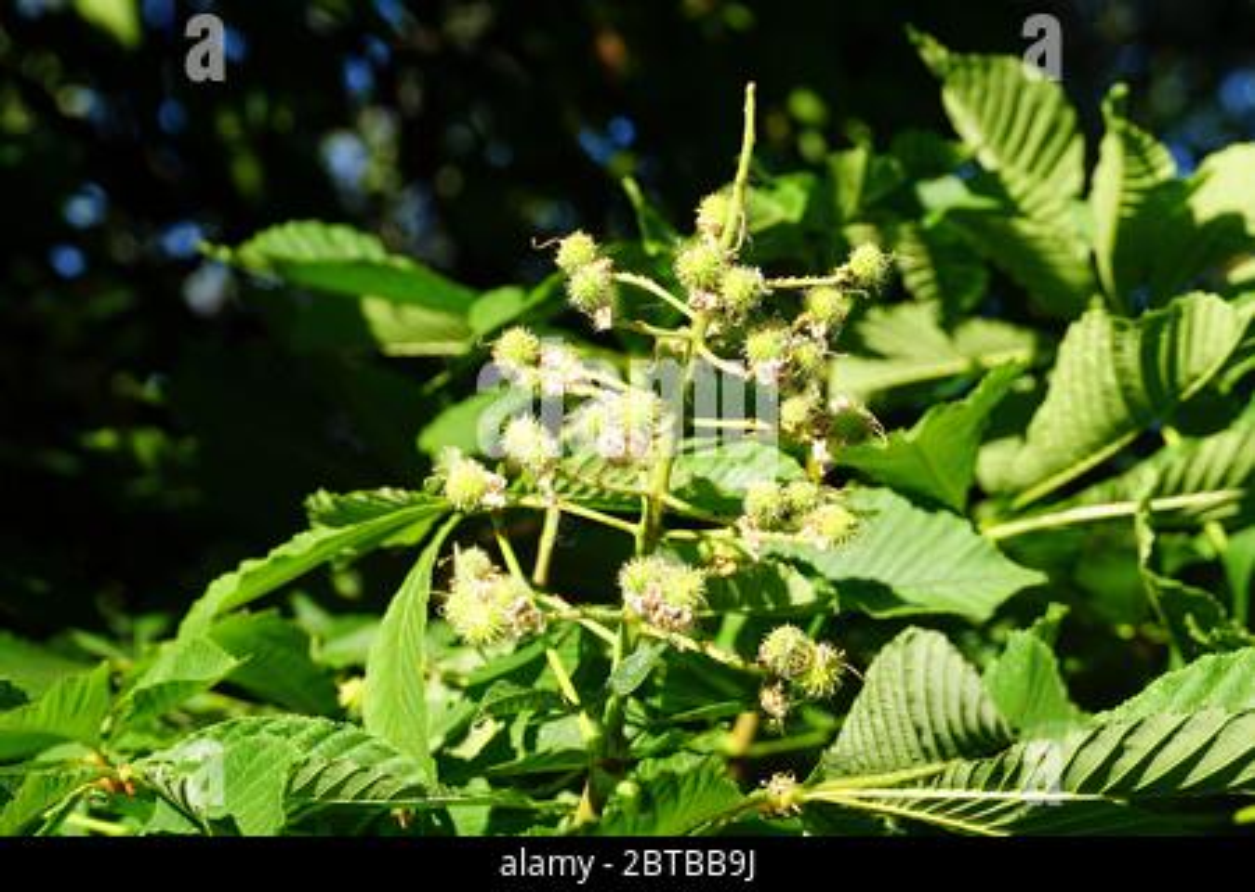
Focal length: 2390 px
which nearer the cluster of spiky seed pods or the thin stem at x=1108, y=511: the cluster of spiky seed pods
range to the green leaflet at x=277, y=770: 843 mm
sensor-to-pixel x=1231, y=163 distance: 1128 mm
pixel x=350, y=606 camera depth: 1203 mm
